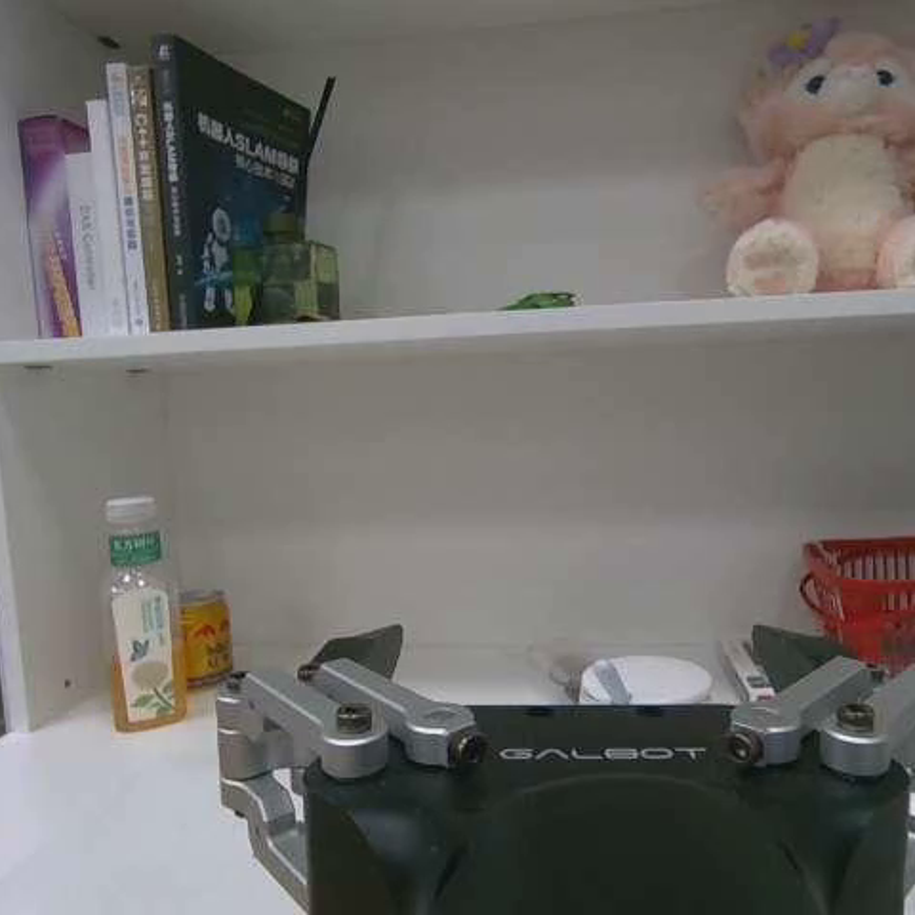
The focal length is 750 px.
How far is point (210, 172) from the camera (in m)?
0.688
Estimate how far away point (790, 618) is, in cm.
80.5
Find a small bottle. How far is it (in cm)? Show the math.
Pixel: (145, 647)
Endpoints: (133, 498), (152, 726)
Apparent size = sqrt((152 - 133)^2 + (726 - 498)^2) = 229 px
True size: about 20.4 cm
Distance = focal length * true size / apparent size = 750 * 20.4 / 229 = 66.8 cm
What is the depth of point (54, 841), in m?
0.479
